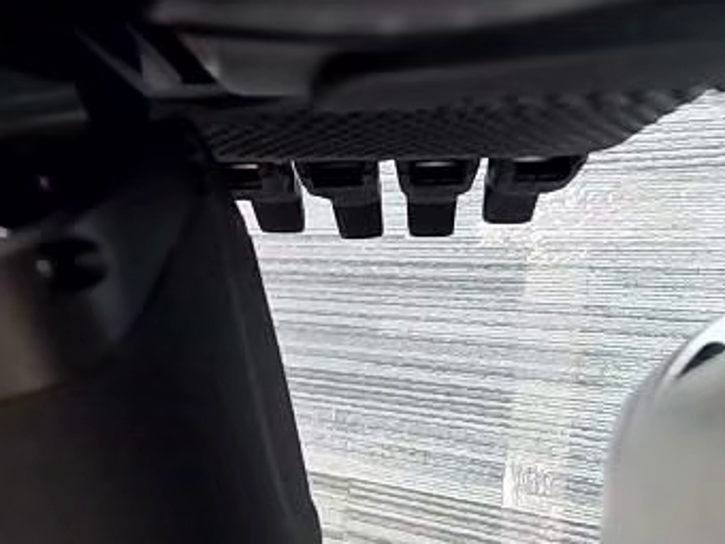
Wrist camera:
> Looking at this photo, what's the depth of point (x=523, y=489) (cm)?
about 55.5cm
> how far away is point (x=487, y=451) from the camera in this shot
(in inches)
about 22.6in
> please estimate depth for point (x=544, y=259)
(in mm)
about 590mm
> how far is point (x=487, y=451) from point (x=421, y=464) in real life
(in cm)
about 6.5cm
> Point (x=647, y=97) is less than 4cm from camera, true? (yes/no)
no
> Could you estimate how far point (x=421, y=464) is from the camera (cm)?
about 59.8cm
